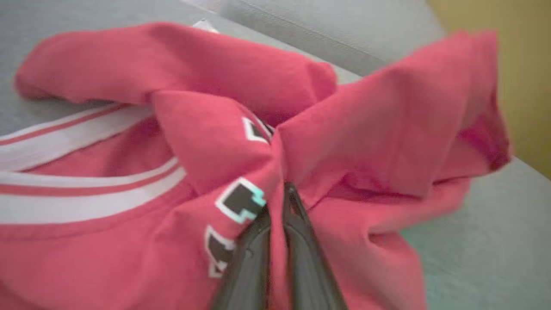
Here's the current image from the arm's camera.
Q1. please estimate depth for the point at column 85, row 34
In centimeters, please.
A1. ~8.3 cm.

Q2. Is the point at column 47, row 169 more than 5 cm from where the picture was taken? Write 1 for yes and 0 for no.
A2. 1

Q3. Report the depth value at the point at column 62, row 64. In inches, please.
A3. ~3.4 in.

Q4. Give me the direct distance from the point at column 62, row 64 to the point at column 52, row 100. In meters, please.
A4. ~0.046 m.

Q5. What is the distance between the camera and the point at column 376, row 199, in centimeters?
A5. ~11.3 cm.

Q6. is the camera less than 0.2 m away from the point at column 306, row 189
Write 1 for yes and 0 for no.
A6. 1

